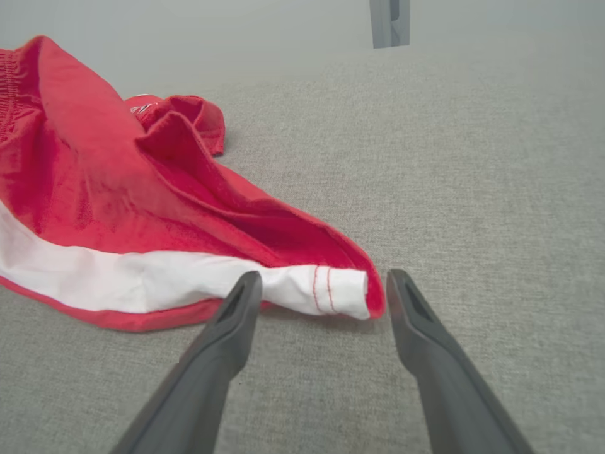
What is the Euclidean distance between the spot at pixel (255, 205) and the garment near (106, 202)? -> ~0.092m
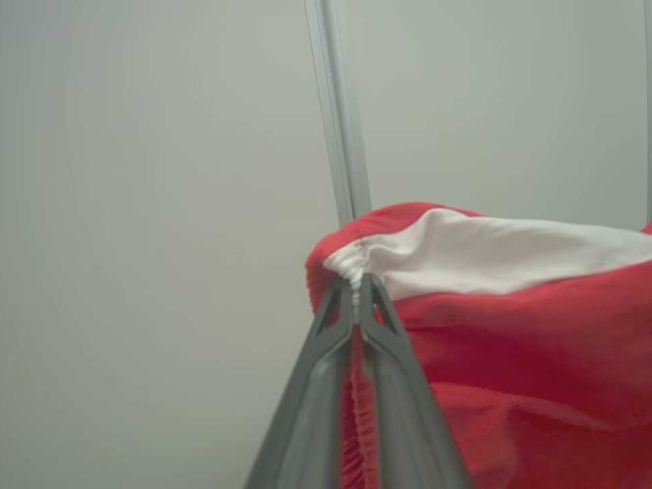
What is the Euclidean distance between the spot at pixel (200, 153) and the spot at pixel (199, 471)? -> ~0.492m
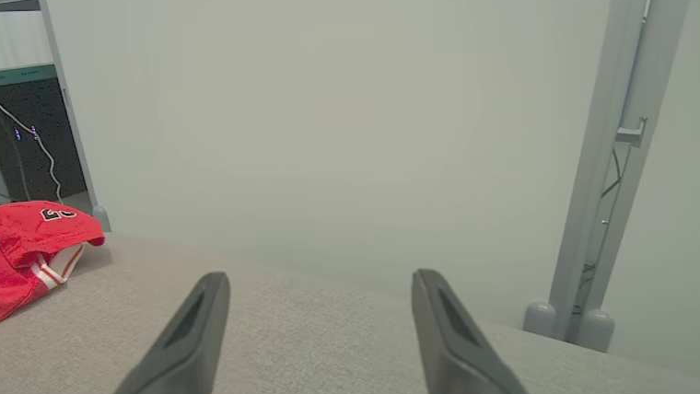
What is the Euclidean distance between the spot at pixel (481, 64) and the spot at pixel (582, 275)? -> ~0.315m
